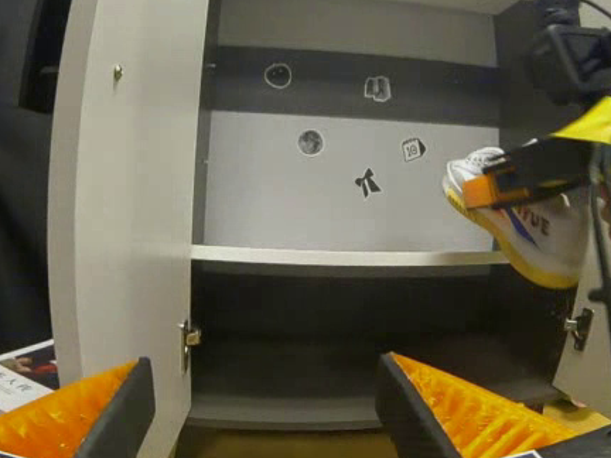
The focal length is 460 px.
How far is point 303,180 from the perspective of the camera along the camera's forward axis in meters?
0.683

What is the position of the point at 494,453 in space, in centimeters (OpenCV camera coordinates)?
(4.6, 6.4, 9.1)

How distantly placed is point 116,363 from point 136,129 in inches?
6.14

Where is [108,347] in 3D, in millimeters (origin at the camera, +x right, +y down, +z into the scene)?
(-102, 74, 217)

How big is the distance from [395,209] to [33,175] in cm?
72.2

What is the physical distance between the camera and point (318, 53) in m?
0.651

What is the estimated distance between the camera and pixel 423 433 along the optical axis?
0.360 ft

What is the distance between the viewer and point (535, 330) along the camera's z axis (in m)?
0.569

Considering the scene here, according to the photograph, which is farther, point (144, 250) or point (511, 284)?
point (511, 284)

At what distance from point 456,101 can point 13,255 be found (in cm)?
94.5

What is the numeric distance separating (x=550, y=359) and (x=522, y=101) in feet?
1.415

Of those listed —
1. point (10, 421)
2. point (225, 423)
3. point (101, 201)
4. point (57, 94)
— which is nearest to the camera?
point (10, 421)

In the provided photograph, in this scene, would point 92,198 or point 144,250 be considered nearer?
point 92,198

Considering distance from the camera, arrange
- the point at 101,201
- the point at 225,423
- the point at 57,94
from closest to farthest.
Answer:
the point at 57,94
the point at 101,201
the point at 225,423

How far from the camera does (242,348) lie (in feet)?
2.060

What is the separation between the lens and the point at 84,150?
0.589ft

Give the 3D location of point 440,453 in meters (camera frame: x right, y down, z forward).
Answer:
(0.033, 0.064, 0.096)

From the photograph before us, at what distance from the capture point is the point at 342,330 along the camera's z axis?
2.325ft

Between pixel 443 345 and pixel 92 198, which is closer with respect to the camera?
pixel 92 198

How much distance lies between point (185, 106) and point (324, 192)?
1.148 feet

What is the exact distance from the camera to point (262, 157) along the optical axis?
0.672 metres

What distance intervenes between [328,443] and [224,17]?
74.5cm

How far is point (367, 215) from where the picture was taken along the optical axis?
70.0 cm
